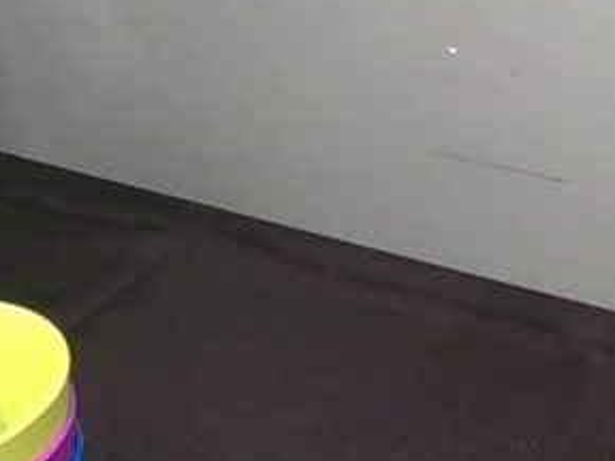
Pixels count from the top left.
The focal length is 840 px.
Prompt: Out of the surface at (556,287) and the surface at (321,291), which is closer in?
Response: surface at (321,291)

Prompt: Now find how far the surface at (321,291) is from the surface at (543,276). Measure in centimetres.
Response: 34.3

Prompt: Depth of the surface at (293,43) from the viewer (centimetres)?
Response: 74.1

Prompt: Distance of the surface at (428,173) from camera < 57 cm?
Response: no

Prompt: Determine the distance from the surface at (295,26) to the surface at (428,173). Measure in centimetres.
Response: 16.8

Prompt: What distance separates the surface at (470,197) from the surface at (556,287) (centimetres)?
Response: 10.7

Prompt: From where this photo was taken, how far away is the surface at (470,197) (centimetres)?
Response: 70.9

